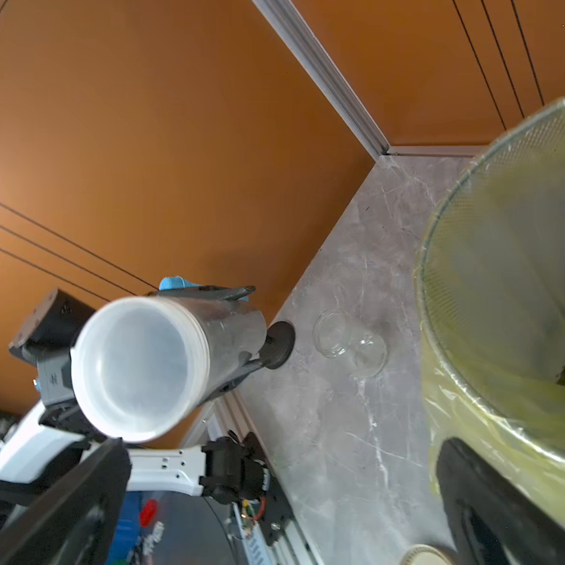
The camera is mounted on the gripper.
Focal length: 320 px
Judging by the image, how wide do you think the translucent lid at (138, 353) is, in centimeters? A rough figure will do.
Just about 5 cm.

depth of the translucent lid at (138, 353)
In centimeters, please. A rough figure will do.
Close to 13 cm.

